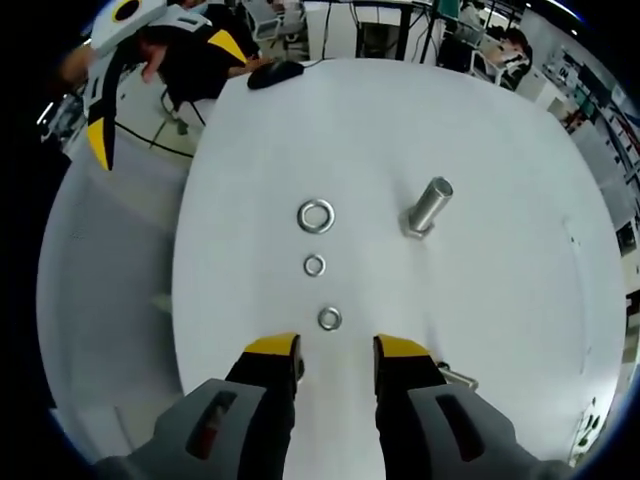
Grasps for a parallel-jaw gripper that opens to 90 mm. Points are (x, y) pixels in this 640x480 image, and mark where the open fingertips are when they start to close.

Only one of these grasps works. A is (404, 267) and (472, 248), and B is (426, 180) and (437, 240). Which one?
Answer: B

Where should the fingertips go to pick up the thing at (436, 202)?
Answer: [[408, 192], [446, 225]]

